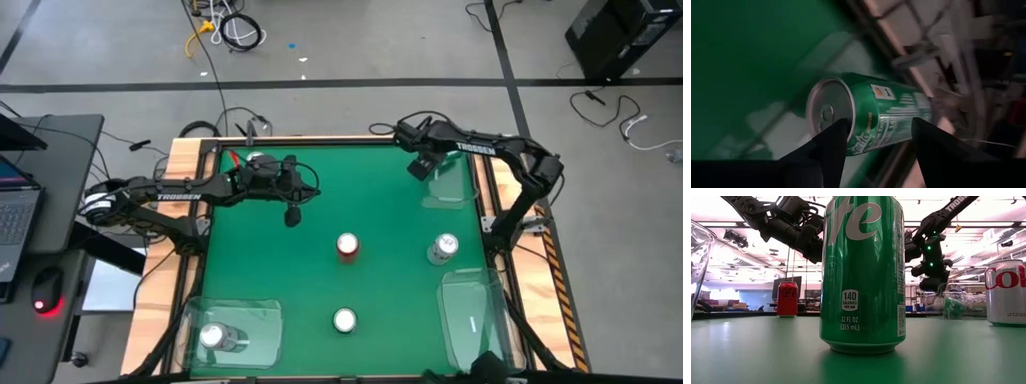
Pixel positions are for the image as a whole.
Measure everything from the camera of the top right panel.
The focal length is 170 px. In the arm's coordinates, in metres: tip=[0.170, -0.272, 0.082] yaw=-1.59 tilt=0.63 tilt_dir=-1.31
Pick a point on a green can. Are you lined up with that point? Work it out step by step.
Green can: pixel (873, 117)
Spot straight below the gripper: (868, 120)
Gap right in the image ~ 0.005 m
Gap up in the image ~ 0.001 m
Image right, in the arm's axes = (cos(yaw), sin(yaw)) = (cos(-1.59), sin(-1.59)) = (-0.019, -1.000)
Image up, in the arm's axes = (-sin(yaw), cos(yaw)) = (1.000, -0.019)
Move = gap right * image right + gap up * image up = 0.005 * (-0.019, -1.000) + 0.001 * (1.000, -0.019) = (0.001, -0.005) m
New position = tip + move = (0.170, -0.272) + (0.001, -0.005) = (0.171, -0.277) m
Length of the move = sqrt(0.001**2 + (-0.005)**2) = 0.005 m
Lined up (within 0.02 m)? 0.005 < 0.02, so yes
